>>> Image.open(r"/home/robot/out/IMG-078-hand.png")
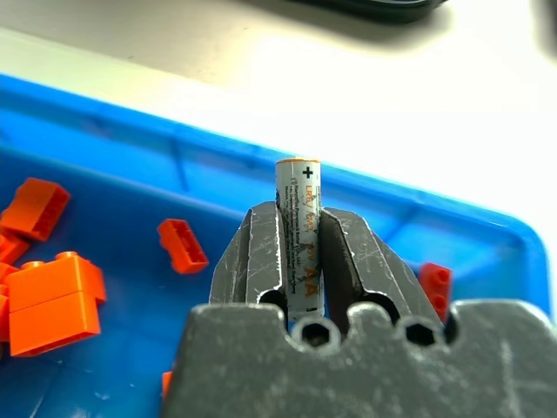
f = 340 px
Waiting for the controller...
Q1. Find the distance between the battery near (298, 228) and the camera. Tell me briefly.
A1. The battery near (298, 228) sits 9.2 cm from the camera.

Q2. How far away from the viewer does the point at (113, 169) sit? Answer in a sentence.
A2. The point at (113, 169) appears at a camera distance of 19.9 cm.

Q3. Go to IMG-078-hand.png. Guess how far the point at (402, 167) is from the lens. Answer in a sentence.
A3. The point at (402, 167) has a depth from the camera of 23.3 cm.

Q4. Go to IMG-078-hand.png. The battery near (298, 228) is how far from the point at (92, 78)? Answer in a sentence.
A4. The Euclidean distance from the point at (92, 78) to the battery near (298, 228) measures 23.6 cm.

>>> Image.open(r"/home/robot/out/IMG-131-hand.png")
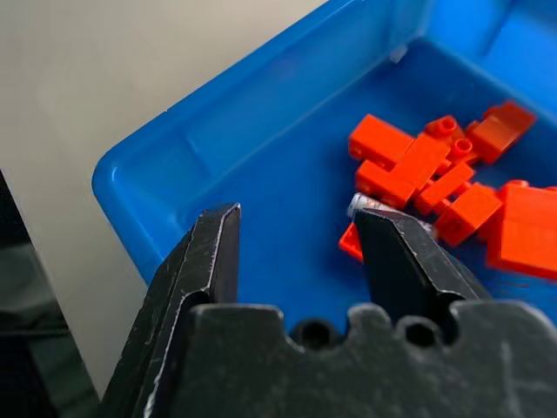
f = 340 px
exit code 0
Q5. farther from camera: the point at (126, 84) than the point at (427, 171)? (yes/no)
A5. yes

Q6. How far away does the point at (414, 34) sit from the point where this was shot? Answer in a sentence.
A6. The point at (414, 34) has a depth from the camera of 21.8 cm.

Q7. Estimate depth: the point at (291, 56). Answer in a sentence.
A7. From the lens, the point at (291, 56) is about 17.3 cm away.

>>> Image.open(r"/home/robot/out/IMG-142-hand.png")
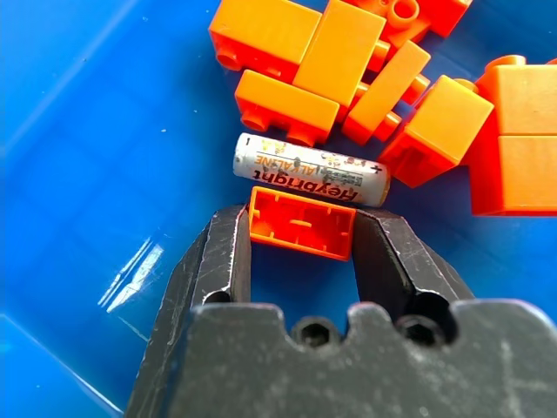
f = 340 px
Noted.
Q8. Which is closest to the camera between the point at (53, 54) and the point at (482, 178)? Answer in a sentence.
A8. Looking at the point at (53, 54) and the point at (482, 178), the camera sits closer to the point at (482, 178).

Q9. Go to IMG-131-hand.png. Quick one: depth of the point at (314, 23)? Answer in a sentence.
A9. In camera coordinates, the point at (314, 23) has a depth of 17.0 cm.

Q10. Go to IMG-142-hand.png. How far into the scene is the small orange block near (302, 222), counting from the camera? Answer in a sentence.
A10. The distance between the camera and the small orange block near (302, 222) comes out to 9.5 cm.

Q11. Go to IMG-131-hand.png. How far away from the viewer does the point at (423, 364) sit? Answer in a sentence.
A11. As far as I can tell, the point at (423, 364) is 5.2 cm from the camera.

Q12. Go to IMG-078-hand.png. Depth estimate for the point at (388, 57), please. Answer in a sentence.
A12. The point at (388, 57) appears at a camera distance of 28.1 cm.

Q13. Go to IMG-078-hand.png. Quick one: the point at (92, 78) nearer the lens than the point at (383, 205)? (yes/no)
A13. no

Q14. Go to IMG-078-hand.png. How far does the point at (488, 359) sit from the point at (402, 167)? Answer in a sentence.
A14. The straight-line distance between the point at (402, 167) and the point at (488, 359) is 20.5 cm.

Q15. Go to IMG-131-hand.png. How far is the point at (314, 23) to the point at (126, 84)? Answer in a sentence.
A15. The vector from the point at (314, 23) to the point at (126, 84) has a length of 15.7 cm.

